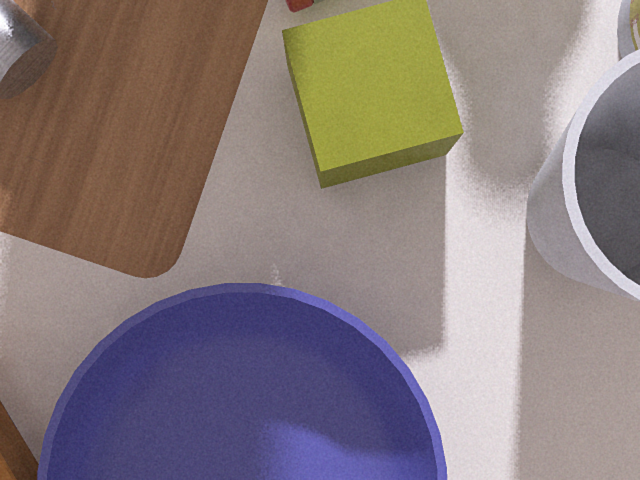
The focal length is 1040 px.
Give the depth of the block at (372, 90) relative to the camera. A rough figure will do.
0.32 m
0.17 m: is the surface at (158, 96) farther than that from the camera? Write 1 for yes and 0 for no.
1
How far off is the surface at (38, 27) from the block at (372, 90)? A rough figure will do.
0.12 m
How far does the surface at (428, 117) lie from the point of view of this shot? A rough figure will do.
0.31 m
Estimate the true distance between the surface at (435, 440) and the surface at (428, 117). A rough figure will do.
0.10 m
